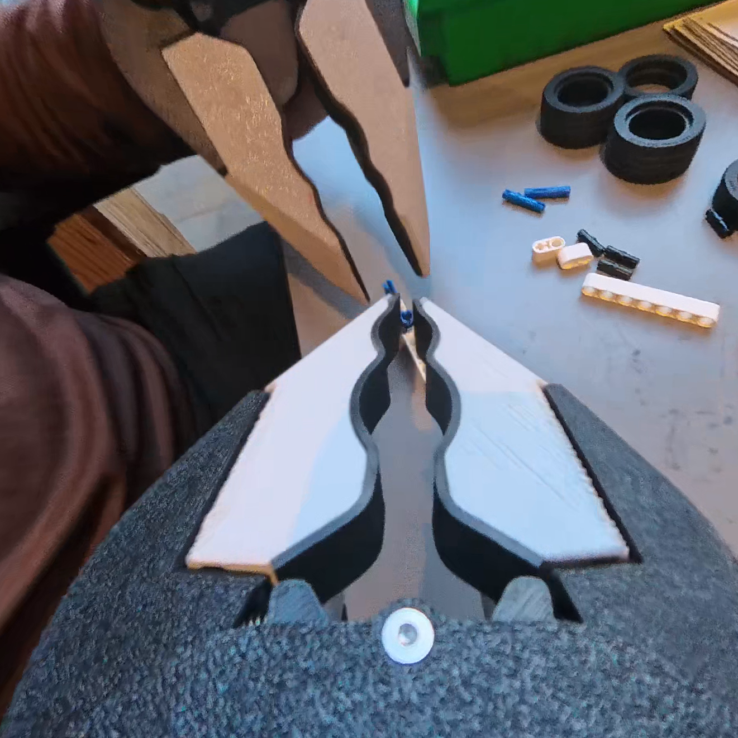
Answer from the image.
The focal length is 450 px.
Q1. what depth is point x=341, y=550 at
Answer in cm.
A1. 7.0

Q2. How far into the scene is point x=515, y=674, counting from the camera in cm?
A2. 4.9

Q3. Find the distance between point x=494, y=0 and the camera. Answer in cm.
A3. 24.9

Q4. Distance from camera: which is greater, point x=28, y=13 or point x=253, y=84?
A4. point x=28, y=13

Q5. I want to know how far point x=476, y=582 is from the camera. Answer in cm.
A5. 7.5

